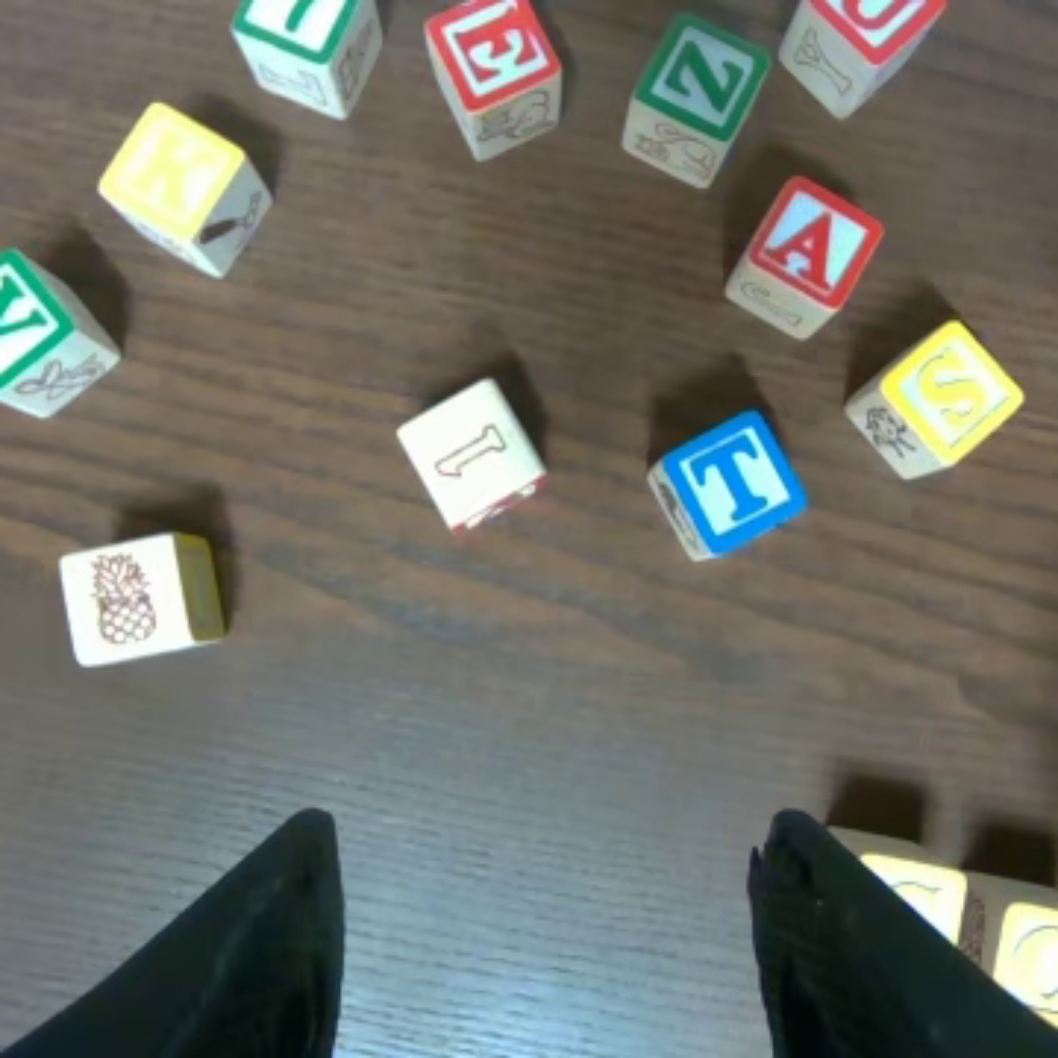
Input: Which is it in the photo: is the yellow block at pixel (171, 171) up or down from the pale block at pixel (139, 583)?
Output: up
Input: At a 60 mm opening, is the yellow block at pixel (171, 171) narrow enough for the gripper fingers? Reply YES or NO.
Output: YES
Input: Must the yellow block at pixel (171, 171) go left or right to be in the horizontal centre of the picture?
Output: right
